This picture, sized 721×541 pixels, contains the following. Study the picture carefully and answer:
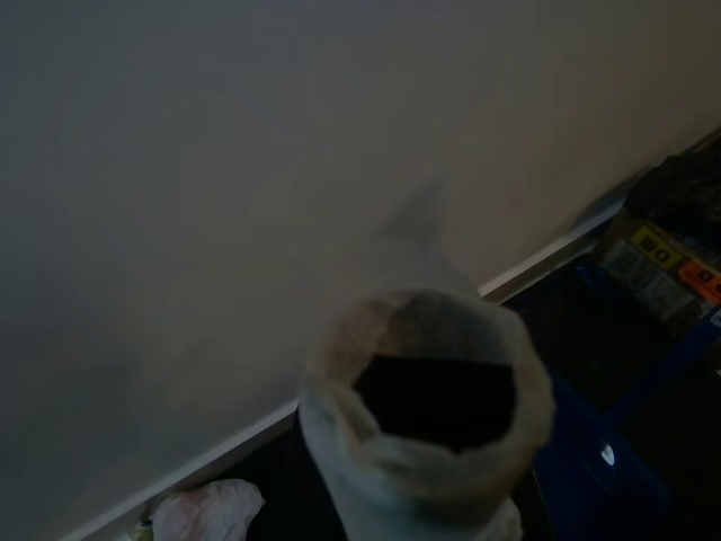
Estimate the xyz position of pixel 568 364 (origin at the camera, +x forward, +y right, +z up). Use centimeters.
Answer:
(72.7, 32.5, -15.0)

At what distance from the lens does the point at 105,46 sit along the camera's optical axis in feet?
0.648

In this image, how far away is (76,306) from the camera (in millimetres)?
295

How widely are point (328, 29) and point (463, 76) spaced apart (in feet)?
0.413

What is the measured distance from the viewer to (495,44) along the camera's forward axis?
327 millimetres

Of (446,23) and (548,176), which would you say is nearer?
(446,23)

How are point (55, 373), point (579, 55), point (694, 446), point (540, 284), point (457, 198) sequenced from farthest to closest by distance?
1. point (540, 284)
2. point (694, 446)
3. point (457, 198)
4. point (579, 55)
5. point (55, 373)

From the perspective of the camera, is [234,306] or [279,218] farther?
[234,306]

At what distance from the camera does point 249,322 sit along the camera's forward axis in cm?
42.2

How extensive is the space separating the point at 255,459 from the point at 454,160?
504mm

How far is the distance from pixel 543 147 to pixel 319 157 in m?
0.276

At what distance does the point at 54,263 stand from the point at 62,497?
1.148 feet

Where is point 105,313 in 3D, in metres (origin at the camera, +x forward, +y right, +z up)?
(0.314, -0.179, -0.030)

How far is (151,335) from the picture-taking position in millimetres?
358

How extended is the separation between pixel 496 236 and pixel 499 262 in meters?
0.093

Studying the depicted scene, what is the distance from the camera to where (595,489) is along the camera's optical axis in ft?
2.084

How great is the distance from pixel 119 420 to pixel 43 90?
33.0 centimetres

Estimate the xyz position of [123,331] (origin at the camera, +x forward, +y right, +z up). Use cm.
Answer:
(33.7, -17.9, -4.5)

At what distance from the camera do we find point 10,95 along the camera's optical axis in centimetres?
19.2

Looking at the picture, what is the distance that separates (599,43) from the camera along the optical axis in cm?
39.6

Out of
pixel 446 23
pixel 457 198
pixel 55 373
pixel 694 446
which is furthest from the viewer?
pixel 694 446

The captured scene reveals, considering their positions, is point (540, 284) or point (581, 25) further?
point (540, 284)

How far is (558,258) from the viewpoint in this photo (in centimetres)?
77.7
